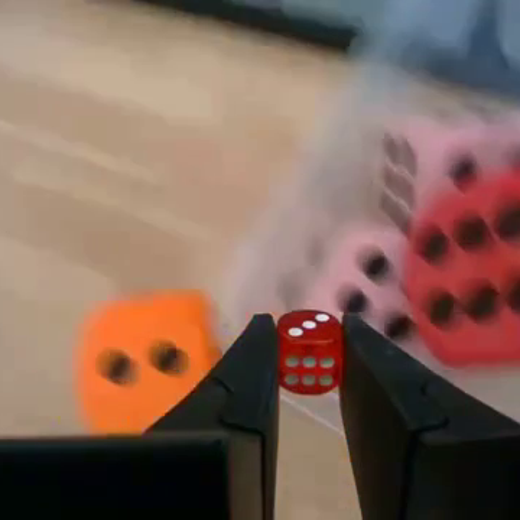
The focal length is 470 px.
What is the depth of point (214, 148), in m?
0.384
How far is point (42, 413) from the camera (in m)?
0.330
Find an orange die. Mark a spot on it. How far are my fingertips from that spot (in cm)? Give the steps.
Where the fingertips would meet: at (312, 339), depth ≈ 10.9 cm
Orange die: at (137, 361), depth ≈ 25.7 cm
Ahead = object depth − fingertip depth = 25.7 − 10.9 = 14.8 cm
Right of the fingertips ≈ -8.1 cm
Down from the fingertips ≈ 3.8 cm
Straight-line distance = √(ahead² + right² + down²) = √(14.8² + (-8.1)² + 3.8²) = 17.3 cm
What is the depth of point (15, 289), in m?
0.359
